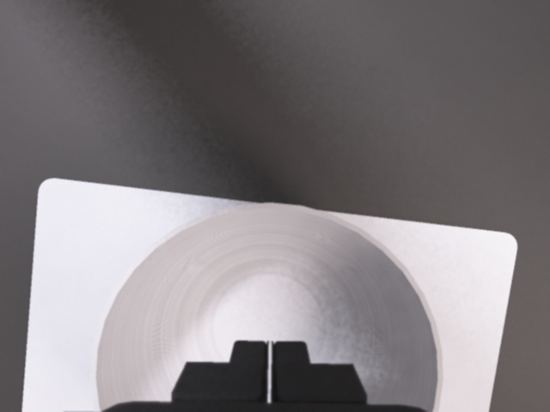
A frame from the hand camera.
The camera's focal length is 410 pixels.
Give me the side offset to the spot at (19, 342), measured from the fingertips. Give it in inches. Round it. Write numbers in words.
seven inches to the left

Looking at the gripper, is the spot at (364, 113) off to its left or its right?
right

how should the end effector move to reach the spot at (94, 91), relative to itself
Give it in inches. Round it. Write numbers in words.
five inches to the left, five inches up, six inches forward

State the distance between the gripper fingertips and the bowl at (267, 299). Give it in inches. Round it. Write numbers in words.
six inches

